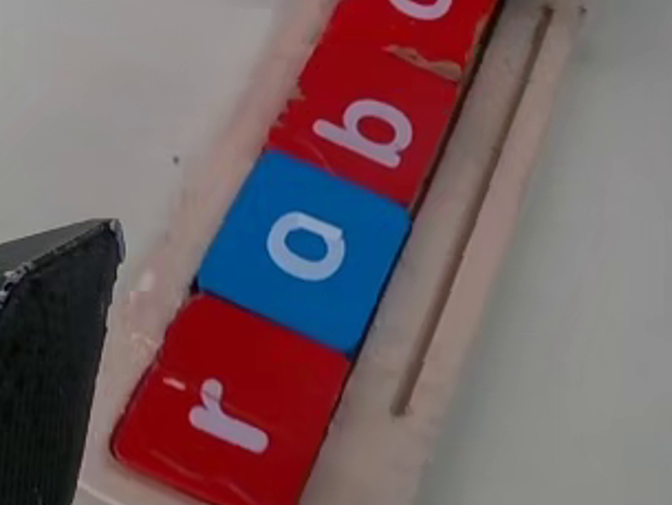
Please tell me the depth of point (380, 287) as seen from the camera. In cm, please.
=> 16.0 cm.
Need depth of the wooden tray near (472, 234) from the camera. In cm, please.
=> 17.3 cm.
How far off is point (148, 398) from whoever took this picture (cm)?
=> 14.7 cm.
Tell me how far into the scene point (76, 23) sits, measured from the camera. In cm, please.
=> 18.4 cm.
Who is nearer to the camera, point (463, 426) or point (554, 98)?
=> Point (463, 426).
What's the camera's distance to point (84, 201) (cm)?
=> 16.9 cm.
What distance is there between point (600, 329) and the wooden tray near (472, 234) (cm)?
=> 3.1 cm.
